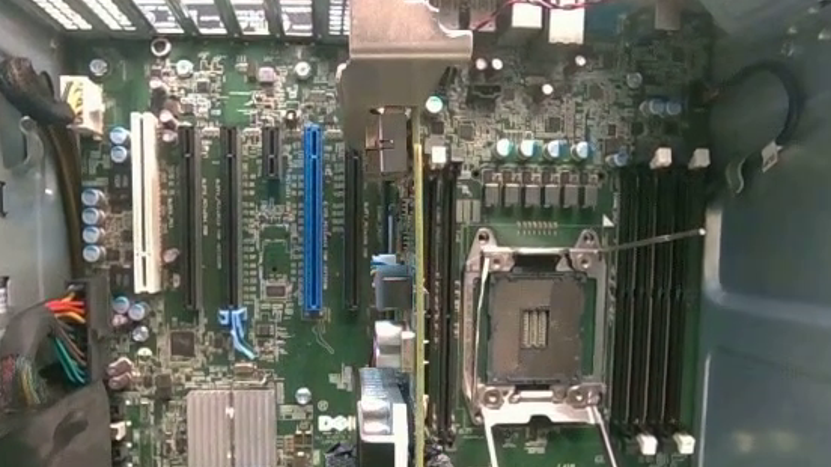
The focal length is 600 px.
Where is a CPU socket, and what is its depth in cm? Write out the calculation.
Position in the image: (538, 320)
Endpoints: (532, 399), (534, 247)
Apparent span = √((534 - 532)² + (399 - 247)²) = 152 px
Actual span ≈ 8.0 cm
Depth = focal length · actual span / apparent span = 600 · 8.0 / 152 = 31.6 cm
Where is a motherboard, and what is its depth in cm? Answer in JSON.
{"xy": [255, 314], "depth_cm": 30.3}
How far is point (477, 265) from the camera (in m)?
0.30
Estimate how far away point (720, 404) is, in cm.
30.2
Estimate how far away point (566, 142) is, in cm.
30.4
